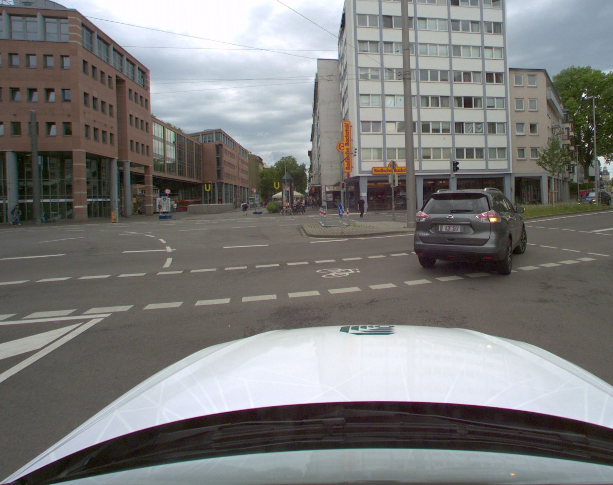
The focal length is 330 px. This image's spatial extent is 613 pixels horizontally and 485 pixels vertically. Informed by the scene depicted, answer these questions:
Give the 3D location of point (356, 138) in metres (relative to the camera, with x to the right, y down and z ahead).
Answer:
(5.31, -10.68, 33.30)

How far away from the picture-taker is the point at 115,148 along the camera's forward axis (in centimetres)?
4120

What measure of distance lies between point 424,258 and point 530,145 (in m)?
37.3

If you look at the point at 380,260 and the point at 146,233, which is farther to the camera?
the point at 146,233

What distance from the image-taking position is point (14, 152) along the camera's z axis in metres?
35.8

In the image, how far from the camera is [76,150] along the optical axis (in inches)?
1389

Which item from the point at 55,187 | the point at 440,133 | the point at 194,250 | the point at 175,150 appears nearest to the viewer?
the point at 194,250

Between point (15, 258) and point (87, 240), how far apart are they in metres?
4.16

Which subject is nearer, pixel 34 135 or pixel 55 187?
pixel 34 135

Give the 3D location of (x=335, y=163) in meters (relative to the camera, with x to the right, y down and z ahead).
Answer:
(4.46, -11.40, 47.67)

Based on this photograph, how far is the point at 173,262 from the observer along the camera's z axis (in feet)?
30.3

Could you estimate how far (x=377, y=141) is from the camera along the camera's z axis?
33.3 m

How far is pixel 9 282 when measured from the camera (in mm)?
7682

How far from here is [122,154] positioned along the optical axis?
143 feet

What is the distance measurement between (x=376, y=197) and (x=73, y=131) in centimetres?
3327

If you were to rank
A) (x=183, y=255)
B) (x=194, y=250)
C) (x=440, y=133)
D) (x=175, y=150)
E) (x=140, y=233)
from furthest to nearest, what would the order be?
(x=175, y=150)
(x=440, y=133)
(x=140, y=233)
(x=194, y=250)
(x=183, y=255)

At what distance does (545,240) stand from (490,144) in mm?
28208

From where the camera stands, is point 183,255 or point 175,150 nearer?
point 183,255

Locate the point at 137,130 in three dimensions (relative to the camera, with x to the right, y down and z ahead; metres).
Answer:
(-21.25, -14.58, 46.08)

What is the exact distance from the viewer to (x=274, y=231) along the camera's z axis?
59.3 feet

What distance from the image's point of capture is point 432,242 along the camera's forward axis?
608cm

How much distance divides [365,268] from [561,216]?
16994 mm

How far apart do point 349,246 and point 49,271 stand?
735 centimetres
